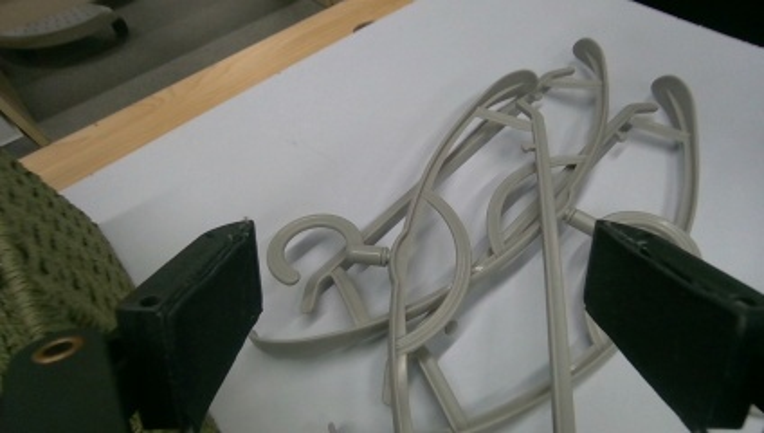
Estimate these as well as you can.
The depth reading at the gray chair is 1371 millimetres.
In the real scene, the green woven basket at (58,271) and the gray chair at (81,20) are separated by 1654 millimetres, point to point.
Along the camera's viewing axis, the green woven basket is 185 millimetres out.
